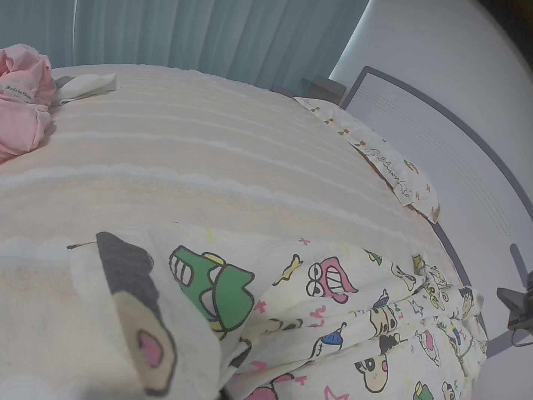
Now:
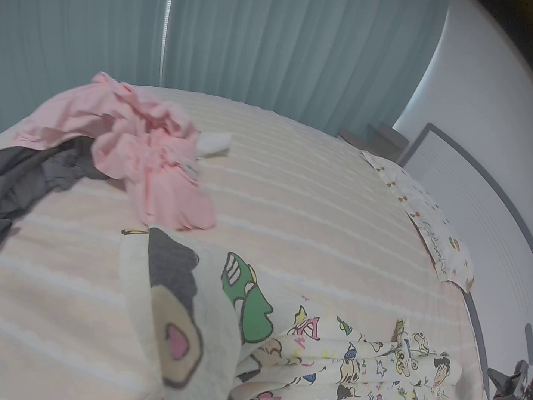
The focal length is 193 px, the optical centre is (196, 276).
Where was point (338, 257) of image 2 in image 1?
[245, 155]
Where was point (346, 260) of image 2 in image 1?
[260, 159]
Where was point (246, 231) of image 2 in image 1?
[89, 140]
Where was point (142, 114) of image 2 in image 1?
out of view
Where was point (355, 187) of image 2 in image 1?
[280, 115]
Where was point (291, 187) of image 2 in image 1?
[182, 106]
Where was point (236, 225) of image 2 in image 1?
[78, 137]
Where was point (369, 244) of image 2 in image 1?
[299, 152]
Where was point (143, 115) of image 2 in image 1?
out of view
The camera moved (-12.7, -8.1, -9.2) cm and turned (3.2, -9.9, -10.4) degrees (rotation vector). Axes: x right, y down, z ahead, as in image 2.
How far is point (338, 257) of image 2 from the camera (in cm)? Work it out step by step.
Same point in image 1: (245, 155)
Lens distortion: too large to triangulate
Depth by eye ~ 28.1 cm
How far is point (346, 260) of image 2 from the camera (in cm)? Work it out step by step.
Same point in image 1: (260, 159)
Lens distortion: too large to triangulate
Depth by eye ~ 28.3 cm
